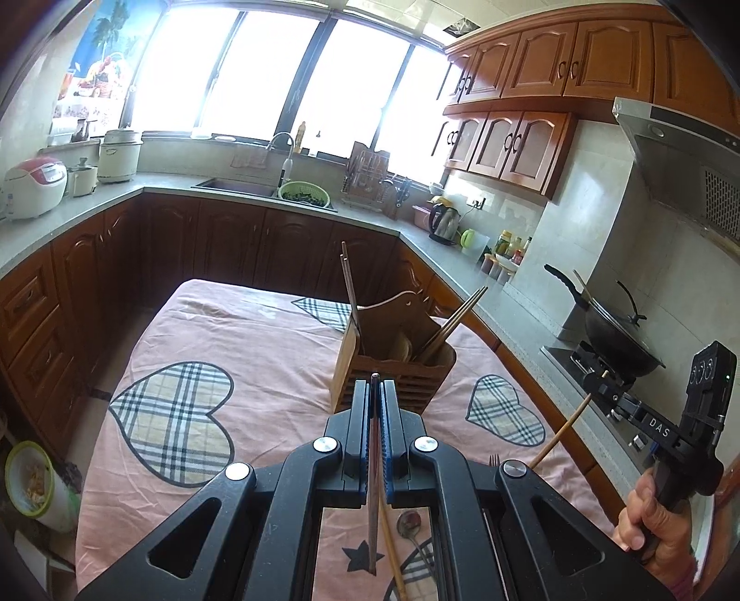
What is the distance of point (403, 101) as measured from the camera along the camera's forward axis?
1.712 meters

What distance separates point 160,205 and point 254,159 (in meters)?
0.728

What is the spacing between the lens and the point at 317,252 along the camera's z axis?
1.454 meters

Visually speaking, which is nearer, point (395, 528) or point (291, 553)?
point (291, 553)

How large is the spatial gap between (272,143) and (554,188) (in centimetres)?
161.9

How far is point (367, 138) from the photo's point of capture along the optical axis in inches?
71.87

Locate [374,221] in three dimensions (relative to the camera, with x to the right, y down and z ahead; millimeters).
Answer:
(0, -530, 1531)

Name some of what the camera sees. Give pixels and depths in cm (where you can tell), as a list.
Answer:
- dark chopstick [373,509]
- sink [236,190]
- fork [494,460]
- wooden utensil holder [393,370]: 37.1 cm
- loose chopstick [393,555]: 23.2 cm
- wok [611,333]: 56.9 cm

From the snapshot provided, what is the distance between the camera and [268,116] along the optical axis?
1.550m

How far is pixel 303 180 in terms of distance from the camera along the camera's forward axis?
1687 mm

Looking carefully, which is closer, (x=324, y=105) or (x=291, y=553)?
(x=291, y=553)

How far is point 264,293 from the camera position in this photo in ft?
2.035

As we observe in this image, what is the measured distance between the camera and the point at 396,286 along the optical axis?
145.5cm

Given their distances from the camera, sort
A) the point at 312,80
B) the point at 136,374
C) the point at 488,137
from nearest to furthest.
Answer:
1. the point at 136,374
2. the point at 488,137
3. the point at 312,80

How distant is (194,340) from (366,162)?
158.8 cm

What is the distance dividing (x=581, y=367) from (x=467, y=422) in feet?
1.749

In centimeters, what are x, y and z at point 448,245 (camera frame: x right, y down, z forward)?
(44.6, -42.7, 164.2)

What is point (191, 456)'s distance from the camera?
251 mm
